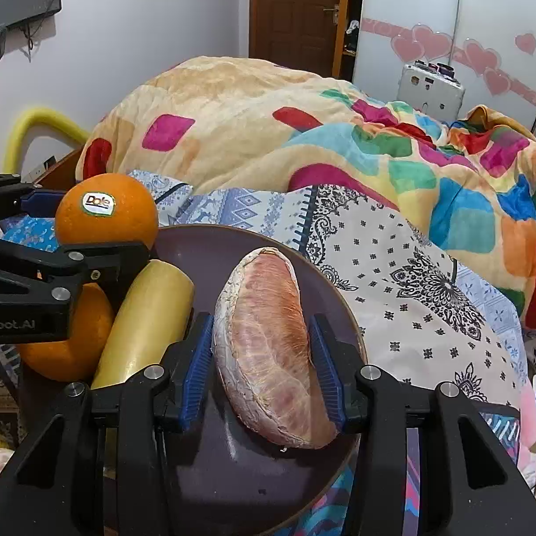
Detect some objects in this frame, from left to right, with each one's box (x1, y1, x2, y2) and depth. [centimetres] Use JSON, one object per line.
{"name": "yellow cylindrical object", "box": [91, 260, 194, 389], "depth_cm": 11.9}
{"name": "dark round plate", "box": [155, 224, 364, 536], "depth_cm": 8.9}
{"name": "white box", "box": [397, 61, 465, 123], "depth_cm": 100.6}

